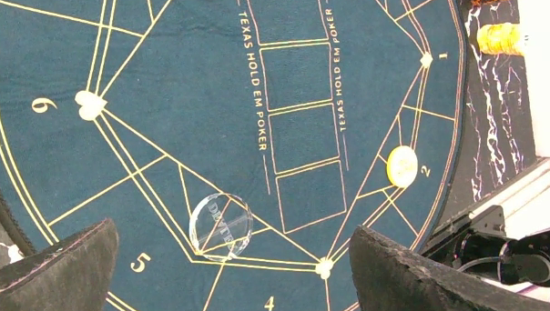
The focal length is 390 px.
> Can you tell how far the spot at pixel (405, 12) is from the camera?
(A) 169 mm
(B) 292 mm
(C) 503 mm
(C)
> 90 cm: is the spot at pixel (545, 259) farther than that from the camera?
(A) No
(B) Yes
(A)
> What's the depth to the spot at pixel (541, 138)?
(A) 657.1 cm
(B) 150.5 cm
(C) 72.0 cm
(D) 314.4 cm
(C)
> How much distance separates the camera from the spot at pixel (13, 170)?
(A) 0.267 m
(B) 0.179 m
(A)
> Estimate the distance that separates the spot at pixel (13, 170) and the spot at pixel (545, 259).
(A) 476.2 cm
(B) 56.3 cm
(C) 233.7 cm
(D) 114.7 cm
(B)
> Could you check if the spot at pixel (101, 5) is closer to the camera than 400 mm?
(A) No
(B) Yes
(B)
